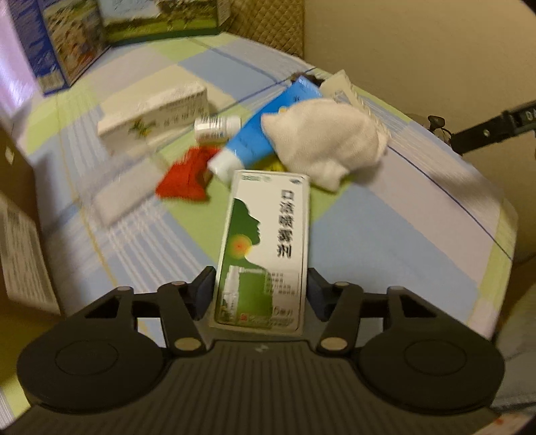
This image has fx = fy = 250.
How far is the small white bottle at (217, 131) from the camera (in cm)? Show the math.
Real size ≈ 2.9 cm
Endpoints: (217, 115), (218, 144)
Size in the image = √((218 - 217)² + (144 - 115)²) = 29 px
Distance from the camera = focal length · real size / size in the image = 250 · 2.9 / 29 = 25.0 cm
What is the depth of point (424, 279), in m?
0.173
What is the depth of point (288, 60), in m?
0.355
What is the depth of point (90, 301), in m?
0.160
